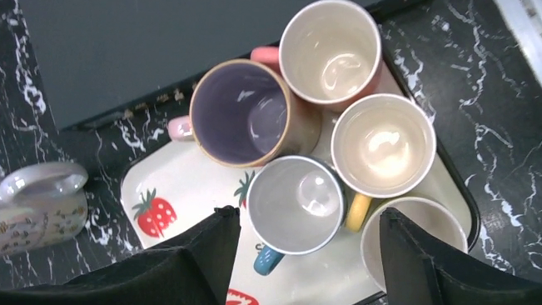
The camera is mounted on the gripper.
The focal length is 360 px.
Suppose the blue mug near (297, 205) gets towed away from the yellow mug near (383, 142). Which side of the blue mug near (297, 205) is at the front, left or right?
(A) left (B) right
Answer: (A)
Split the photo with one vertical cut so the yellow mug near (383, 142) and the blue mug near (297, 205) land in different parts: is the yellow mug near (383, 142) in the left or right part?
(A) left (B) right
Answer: (B)
